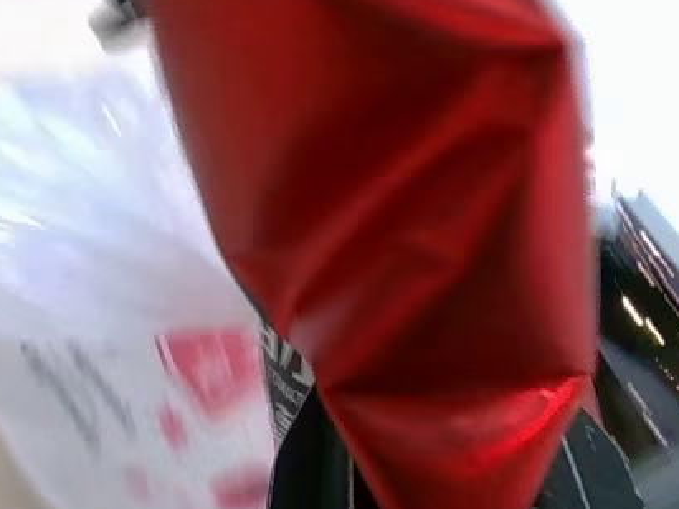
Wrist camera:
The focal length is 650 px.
Query: Quick sanity check: the surface at [602, 445] more than 5 centimetres out from the camera?
Result: Yes
Query: Calculate the distance from the surface at [580, 465] to the surface at [332, 453].
Result: Approx. 2.5 centimetres
Query: Less than 10 centimetres between the lens and the surface at [332, 453]?
Result: Yes
Query: Does the surface at [549, 496] fall at a range of less than 9 centimetres from the camera?
Result: Yes
Query: Depth of the surface at [580, 465] from the viewer?
Result: Approx. 6.4 centimetres
Query: Depth-wise, the surface at [288, 369] or the surface at [579, 476]: which comes first?
Result: The surface at [579, 476]
